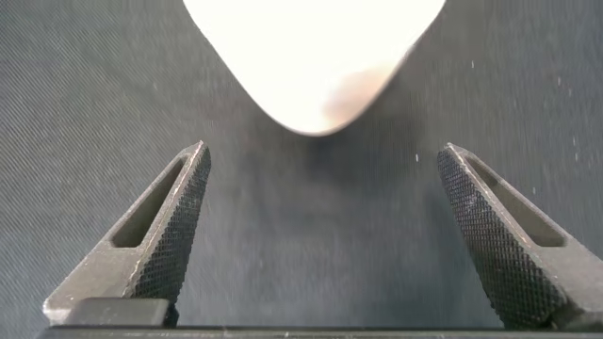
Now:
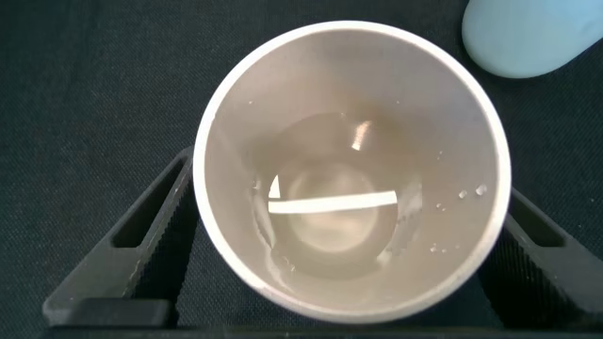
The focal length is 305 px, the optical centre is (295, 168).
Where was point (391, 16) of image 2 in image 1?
out of view
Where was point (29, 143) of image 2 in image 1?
[23, 43]
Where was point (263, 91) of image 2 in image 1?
out of view
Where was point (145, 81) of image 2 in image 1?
out of view
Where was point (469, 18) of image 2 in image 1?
out of view
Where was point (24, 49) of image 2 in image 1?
out of view
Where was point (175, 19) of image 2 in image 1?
out of view
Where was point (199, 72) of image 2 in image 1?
out of view
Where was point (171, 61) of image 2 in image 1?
out of view
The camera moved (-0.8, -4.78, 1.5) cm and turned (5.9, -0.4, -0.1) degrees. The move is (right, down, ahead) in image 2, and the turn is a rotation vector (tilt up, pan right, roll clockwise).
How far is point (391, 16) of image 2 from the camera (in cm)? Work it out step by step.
Same point in image 1: out of view, so can't triangulate
Depth ≈ 20.3 cm
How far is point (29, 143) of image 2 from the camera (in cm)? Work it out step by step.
Same point in image 1: (23, 43)
Lens distortion: small
Without the rotation = (23, 43) rotated by (-5.9, 0.4, 0.1) degrees = (37, 78)
Disparity in y = 78 − 143 = -65 px
Pixels from centre = 78 − 168 = -90 px
Depth = (focal length × move down − pixels from centre × move ahead) / disparity = (305 × (-4.78) − (-90) × 1.5) / (-65) = (-1457.9 − (-135)) / (-65) = -1322.9 / (-65) = 20.4 cm
